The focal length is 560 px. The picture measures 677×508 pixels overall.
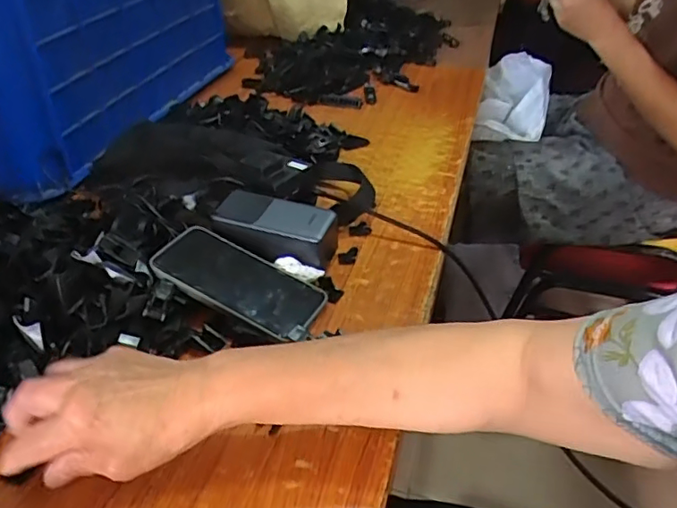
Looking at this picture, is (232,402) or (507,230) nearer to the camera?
(232,402)

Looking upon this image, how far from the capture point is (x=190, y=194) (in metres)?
0.61

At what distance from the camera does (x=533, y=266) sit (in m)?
1.08

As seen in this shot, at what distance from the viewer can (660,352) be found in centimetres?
27.3

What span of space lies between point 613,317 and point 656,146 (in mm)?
785

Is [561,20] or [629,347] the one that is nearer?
[629,347]

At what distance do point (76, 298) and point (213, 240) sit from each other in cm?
14.5

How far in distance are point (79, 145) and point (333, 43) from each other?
584 mm

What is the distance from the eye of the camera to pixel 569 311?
1140 mm

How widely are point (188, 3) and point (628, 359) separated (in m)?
0.86

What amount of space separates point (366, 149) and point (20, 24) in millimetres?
478

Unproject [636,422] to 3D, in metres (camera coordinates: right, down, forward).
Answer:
(0.153, 0.086, 0.297)

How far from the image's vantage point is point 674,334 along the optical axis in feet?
0.89

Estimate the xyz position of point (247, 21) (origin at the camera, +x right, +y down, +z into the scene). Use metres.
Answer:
(-0.208, -0.528, 1.243)

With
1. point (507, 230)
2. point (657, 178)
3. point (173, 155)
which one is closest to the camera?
point (173, 155)

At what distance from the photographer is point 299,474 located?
0.40m

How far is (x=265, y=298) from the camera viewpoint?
0.52 meters

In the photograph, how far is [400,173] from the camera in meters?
0.79

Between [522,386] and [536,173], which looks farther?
[536,173]

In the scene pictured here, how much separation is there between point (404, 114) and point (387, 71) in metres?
0.19

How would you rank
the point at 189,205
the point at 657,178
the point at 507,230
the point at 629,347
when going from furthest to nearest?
the point at 507,230 → the point at 657,178 → the point at 189,205 → the point at 629,347

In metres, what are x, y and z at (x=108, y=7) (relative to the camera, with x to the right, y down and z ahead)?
(-0.306, -0.328, 0.720)

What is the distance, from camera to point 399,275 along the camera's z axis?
590 millimetres
